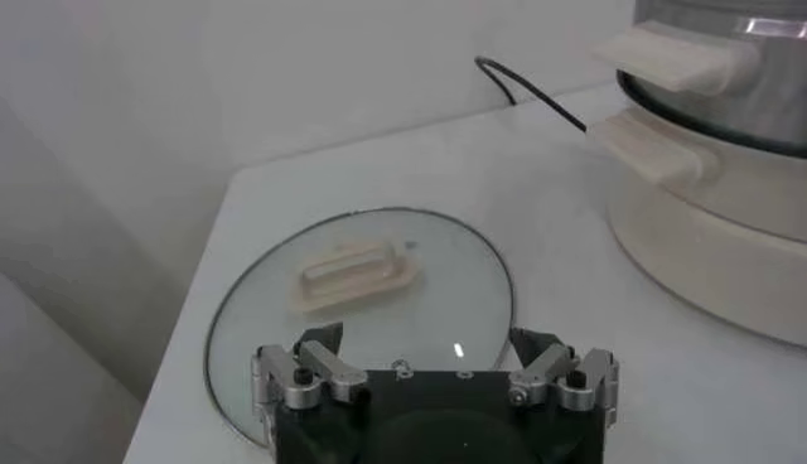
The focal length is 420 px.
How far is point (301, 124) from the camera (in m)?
0.63
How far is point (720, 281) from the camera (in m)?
0.29
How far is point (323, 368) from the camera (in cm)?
16.6
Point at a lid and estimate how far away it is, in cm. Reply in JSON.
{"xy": [391, 271], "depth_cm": 35.6}
